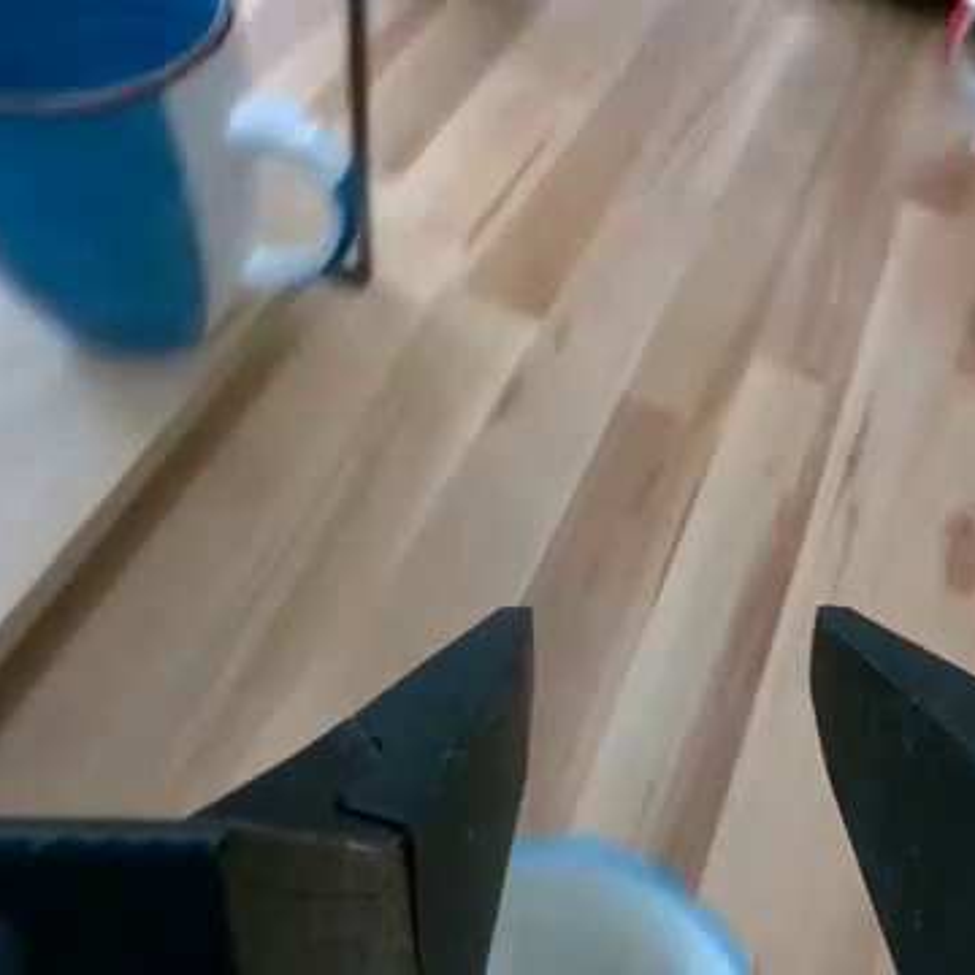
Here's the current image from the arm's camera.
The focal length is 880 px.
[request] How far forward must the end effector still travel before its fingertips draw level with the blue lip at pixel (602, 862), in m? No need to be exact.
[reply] Around 0.04 m to go.
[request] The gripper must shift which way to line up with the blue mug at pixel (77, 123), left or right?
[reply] Left, I think.
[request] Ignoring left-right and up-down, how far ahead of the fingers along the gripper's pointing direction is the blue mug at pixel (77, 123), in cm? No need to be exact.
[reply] The blue mug at pixel (77, 123) is 11 cm ahead.
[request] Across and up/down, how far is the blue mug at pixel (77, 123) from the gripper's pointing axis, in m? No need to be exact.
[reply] To center the blue mug at pixel (77, 123) on the tool axis, the gripper moves 0.13 m to the left and 0.07 m up.
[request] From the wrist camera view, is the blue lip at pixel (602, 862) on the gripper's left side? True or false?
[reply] true
